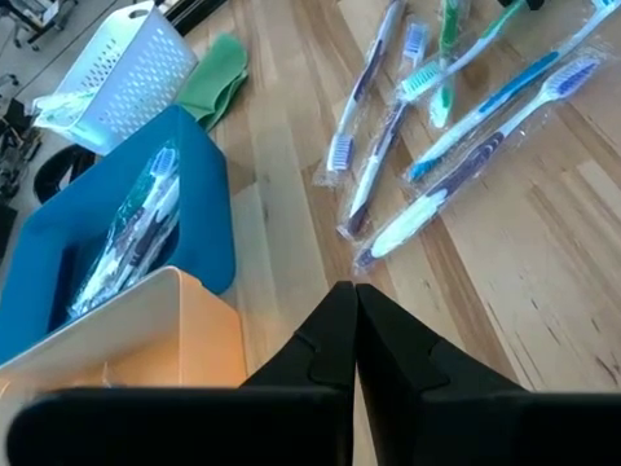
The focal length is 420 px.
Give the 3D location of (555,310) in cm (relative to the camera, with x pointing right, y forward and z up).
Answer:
(12.3, 20.6, -3.8)

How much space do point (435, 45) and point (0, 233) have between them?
148.75 inches

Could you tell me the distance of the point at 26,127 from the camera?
3.856 m

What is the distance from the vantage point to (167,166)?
40.4 centimetres

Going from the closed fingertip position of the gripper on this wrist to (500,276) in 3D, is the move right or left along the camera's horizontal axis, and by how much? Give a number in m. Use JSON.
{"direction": "right", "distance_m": 0.093}

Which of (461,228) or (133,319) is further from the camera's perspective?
(133,319)

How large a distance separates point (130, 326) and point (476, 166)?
280 mm

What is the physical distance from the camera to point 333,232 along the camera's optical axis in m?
0.309

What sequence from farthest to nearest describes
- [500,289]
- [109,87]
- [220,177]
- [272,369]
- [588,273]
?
1. [109,87]
2. [220,177]
3. [500,289]
4. [588,273]
5. [272,369]

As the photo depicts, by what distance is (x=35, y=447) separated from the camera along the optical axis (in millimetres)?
35

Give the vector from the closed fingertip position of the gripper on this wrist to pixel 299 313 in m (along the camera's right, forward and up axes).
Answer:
(-0.019, 0.184, -0.037)

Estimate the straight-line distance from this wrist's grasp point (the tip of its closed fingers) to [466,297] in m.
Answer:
0.147

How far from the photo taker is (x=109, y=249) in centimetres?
42.2

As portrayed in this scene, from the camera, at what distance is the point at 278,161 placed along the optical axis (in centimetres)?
38.0

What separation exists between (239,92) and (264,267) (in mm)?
238

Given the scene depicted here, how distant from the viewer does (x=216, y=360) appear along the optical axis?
27.2 cm

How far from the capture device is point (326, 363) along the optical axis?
0.212 ft

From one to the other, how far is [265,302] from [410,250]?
4.59 inches

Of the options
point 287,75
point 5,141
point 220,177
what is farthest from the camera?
point 5,141

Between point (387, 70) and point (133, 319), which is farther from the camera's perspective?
point (387, 70)

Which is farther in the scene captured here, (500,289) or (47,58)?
(47,58)

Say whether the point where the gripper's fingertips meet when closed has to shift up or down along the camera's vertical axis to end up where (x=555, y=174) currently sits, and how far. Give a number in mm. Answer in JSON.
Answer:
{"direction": "up", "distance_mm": 54}

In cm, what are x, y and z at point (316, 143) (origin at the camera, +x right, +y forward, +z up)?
(0.5, 36.3, 7.8)

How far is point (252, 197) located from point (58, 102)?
1.147ft

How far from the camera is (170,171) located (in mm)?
404

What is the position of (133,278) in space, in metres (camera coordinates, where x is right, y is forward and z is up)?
(-0.169, 0.401, -0.044)

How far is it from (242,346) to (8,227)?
147.85 inches
